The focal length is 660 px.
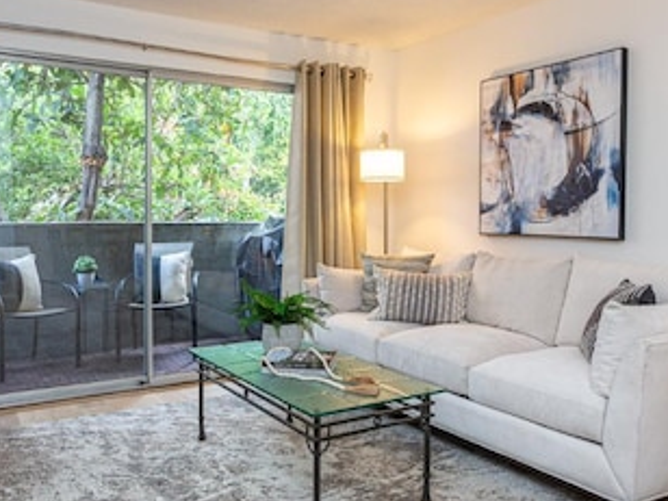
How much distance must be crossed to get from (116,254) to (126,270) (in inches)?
4.7

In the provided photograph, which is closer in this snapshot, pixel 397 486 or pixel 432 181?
pixel 397 486

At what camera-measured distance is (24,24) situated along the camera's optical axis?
371cm

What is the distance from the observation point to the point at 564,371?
9.13 ft

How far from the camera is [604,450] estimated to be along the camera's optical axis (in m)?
2.43

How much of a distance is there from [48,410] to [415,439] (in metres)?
2.07

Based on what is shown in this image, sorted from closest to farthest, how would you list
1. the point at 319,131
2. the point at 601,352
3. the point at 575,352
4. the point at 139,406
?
the point at 601,352 → the point at 575,352 → the point at 139,406 → the point at 319,131

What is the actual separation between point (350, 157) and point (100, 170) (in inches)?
69.8

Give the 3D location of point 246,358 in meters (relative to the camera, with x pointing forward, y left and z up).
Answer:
(3.12, 0.41, -0.50)

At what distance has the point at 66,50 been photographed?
385cm

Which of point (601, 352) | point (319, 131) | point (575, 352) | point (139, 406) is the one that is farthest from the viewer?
point (319, 131)

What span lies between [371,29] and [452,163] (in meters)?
1.08

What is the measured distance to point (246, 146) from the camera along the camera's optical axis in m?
4.59

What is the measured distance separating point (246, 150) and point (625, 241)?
2.50m

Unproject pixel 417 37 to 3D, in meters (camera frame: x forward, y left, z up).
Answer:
(4.73, -0.60, 1.55)

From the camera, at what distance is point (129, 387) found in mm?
4221

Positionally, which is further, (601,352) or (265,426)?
(265,426)

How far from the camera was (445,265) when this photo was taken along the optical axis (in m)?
4.25

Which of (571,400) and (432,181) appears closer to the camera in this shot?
(571,400)

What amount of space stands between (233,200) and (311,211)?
55cm

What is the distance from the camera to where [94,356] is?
4164 millimetres

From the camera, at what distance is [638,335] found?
8.05ft

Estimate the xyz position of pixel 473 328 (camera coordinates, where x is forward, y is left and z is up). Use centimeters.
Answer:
(364, -76, -42)
